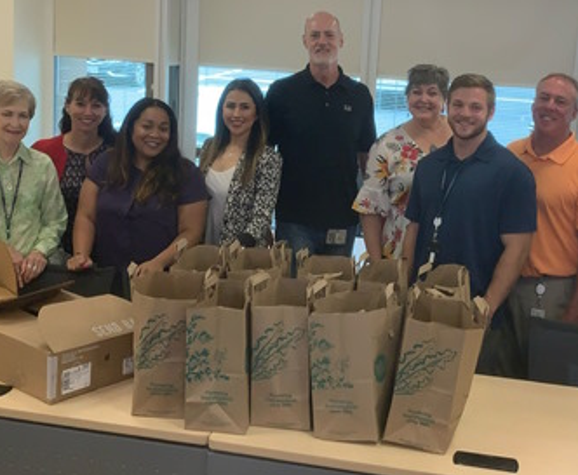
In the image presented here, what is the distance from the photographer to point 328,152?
3.66 m

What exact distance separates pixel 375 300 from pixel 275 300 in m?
0.26

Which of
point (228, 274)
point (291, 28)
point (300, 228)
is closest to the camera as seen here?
point (228, 274)

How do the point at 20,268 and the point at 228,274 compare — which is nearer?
the point at 228,274

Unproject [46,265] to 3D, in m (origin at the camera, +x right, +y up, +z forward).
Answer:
(-0.88, -0.10, 3.08)

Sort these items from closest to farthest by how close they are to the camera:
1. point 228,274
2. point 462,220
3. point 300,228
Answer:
point 228,274 < point 462,220 < point 300,228

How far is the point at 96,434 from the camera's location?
7.10 feet

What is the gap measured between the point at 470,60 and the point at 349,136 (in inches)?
99.1

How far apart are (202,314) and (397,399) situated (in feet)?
1.67

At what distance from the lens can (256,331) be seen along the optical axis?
2.03m

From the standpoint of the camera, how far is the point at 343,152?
3.69m

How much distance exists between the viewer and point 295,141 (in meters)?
3.66

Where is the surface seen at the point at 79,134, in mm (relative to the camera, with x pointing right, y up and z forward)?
(-913, 452, 3652)

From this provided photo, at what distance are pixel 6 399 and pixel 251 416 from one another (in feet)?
2.17

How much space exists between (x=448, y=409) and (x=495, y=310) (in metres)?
1.03

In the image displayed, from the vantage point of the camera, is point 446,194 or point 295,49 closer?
point 446,194

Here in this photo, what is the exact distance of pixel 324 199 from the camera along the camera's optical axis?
12.2ft

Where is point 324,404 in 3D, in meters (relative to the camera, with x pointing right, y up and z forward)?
(0.09, -0.40, 2.04)

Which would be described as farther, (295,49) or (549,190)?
(295,49)

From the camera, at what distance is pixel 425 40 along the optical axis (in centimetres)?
587

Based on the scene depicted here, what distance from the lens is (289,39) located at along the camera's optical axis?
6133mm

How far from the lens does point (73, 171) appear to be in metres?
3.59

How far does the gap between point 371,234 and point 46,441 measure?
1.65 m
